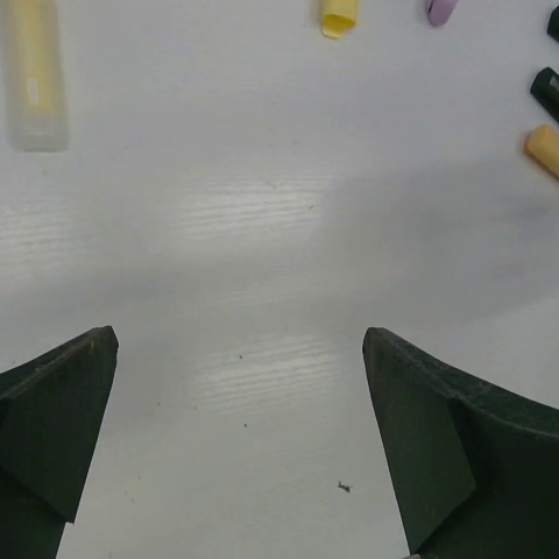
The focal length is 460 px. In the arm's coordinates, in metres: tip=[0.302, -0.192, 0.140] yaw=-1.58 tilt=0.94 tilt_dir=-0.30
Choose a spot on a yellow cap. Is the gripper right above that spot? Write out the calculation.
Yellow cap: at (332, 23)
Spot straight below the gripper: (168, 312)
Error right in the picture ~ 0.107 m
Error up in the picture ~ 0.189 m
Picture right, in the arm's axes = (cos(yaw), sin(yaw)) = (cos(-1.58), sin(-1.58)) = (-0.009, -1.000)
Picture up, in the arm's axes = (-sin(yaw), cos(yaw)) = (1.000, -0.009)
Move = error right * picture right + error up * picture up = 0.107 * (-0.009, -1.000) + 0.189 * (1.000, -0.009) = (0.188, -0.109) m
Goal = tip + move = (0.302, -0.192) + (0.188, -0.109) = (0.490, -0.301) m
Length of the move = sqrt(0.188**2 + (-0.109)**2) = 0.217 m
Lined up (within 0.02 m)? 0.217 >= 0.02, so no
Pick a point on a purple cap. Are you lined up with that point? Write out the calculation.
Purple cap: at (436, 16)
Spot straight below the gripper: (168, 312)
Error right in the picture ~ 0.191 m
Error up in the picture ~ 0.209 m
Picture right, in the arm's axes = (cos(yaw), sin(yaw)) = (cos(-1.58), sin(-1.58)) = (-0.009, -1.000)
Picture up, in the arm's axes = (-sin(yaw), cos(yaw)) = (1.000, -0.009)
Move = error right * picture right + error up * picture up = 0.191 * (-0.009, -1.000) + 0.209 * (1.000, -0.009) = (0.207, -0.193) m
Goal = tip + move = (0.302, -0.192) + (0.207, -0.193) = (0.509, -0.385) m
Length of the move = sqrt(0.207**2 + (-0.193)**2) = 0.283 m
Lined up (within 0.02 m)? 0.283 >= 0.02, so no
